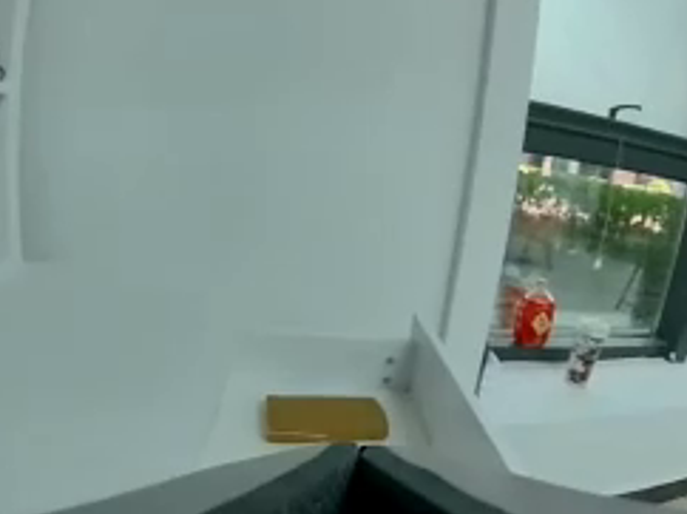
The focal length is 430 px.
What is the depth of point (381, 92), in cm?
69.9
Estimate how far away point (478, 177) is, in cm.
75.8
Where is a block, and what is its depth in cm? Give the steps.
Pixel: (330, 418)
Edges: (262, 420), (387, 420)
Size in pixels = 387 - 262 = 125 px
Real size ~ 15.2 cm
Depth = focal length * real size / size in pixels = 430 * 15.2 / 125 = 52.3 cm
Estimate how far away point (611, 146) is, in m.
1.072
